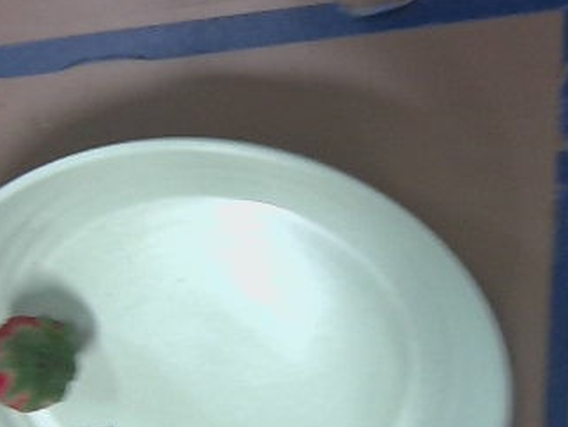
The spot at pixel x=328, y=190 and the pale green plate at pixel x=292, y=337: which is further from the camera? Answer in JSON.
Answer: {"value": "pale green plate at pixel x=292, y=337"}
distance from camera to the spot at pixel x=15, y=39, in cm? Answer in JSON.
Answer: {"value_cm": 23.9}
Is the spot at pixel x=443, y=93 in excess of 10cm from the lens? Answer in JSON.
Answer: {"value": true}
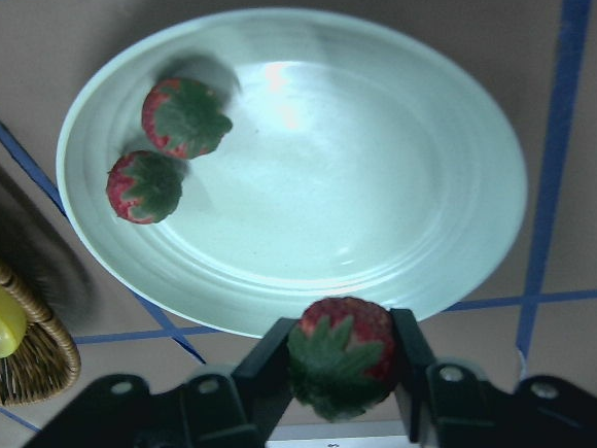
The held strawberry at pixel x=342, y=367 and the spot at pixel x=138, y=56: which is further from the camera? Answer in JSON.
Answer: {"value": "spot at pixel x=138, y=56"}
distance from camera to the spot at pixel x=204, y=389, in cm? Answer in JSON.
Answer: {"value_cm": 10.6}
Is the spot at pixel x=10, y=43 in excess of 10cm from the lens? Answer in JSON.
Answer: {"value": true}
